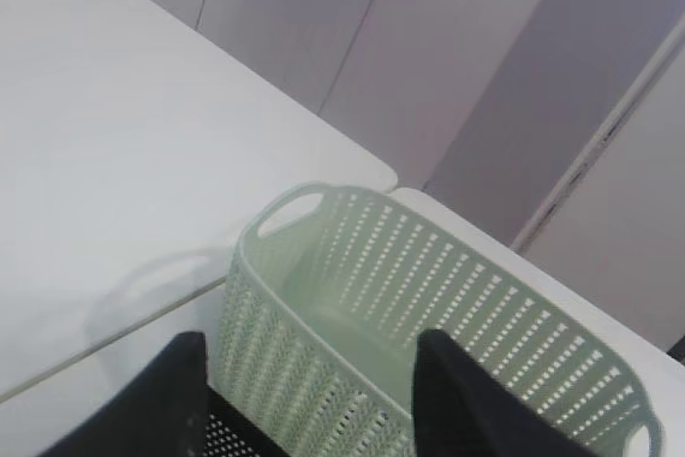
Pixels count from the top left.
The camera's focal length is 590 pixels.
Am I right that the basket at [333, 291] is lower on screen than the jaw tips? No.
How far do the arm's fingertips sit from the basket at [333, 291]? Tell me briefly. The basket at [333, 291] sits 29.0 cm from the gripper's fingertips.
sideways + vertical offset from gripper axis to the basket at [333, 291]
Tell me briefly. You'd move 1.8 cm right and 12.2 cm down.
